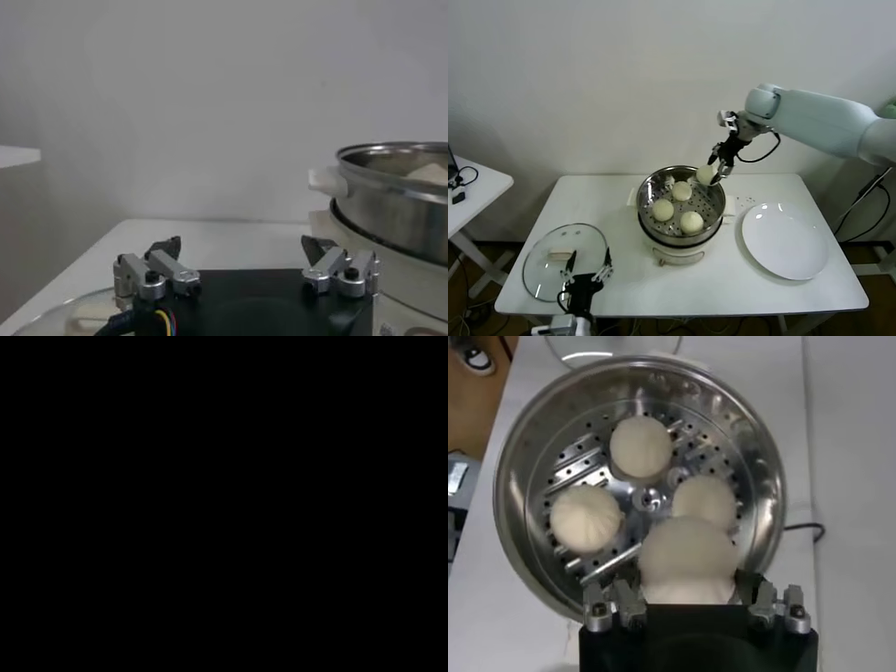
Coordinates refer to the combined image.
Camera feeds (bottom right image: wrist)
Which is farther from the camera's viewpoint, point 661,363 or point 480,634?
point 480,634

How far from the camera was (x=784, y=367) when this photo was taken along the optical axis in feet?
2.10

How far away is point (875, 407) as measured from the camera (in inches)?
24.66

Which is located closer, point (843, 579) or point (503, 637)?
point (503, 637)

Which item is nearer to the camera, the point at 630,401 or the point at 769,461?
the point at 769,461

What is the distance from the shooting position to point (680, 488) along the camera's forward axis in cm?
35.7

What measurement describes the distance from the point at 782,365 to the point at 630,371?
1.409ft

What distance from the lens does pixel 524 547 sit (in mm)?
312

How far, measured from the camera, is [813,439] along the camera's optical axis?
0.59 meters

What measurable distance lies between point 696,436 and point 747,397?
0.886 feet

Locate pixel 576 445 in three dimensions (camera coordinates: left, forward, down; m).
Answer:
(0.123, 0.384, -0.074)

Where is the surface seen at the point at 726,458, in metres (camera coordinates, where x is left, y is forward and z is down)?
(-0.073, 0.396, -0.060)

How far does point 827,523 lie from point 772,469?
29.0 cm

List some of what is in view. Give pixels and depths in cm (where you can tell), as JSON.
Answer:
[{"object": "held baozi", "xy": [687, 560]}, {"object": "perforated steamer", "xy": [524, 455], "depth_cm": 33.0}]

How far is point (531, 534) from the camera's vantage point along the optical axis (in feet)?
1.11

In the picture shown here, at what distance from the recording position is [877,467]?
0.59 m

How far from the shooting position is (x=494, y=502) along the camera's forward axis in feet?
0.93

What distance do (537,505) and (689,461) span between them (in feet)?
0.64
